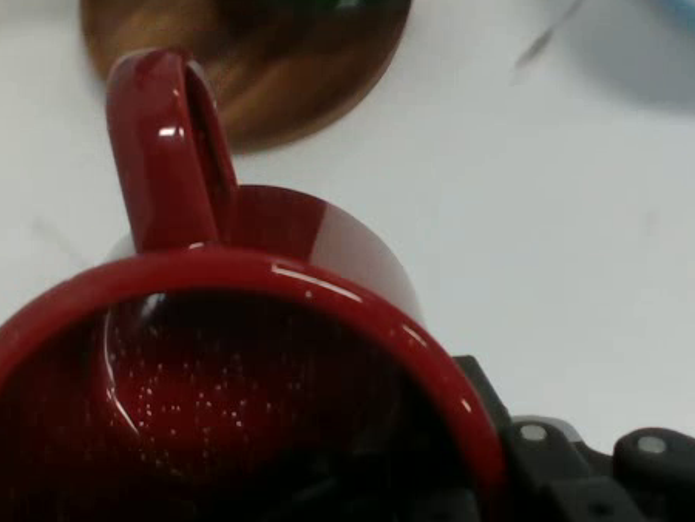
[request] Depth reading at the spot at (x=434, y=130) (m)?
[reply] 0.385 meters
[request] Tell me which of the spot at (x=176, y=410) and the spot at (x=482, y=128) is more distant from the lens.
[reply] the spot at (x=482, y=128)
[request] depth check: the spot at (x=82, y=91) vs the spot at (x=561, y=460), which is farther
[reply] the spot at (x=82, y=91)
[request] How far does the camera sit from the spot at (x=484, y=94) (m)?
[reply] 0.387 meters
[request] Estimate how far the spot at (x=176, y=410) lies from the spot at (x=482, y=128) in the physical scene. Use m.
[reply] 0.219 meters
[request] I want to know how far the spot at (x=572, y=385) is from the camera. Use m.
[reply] 0.351 meters
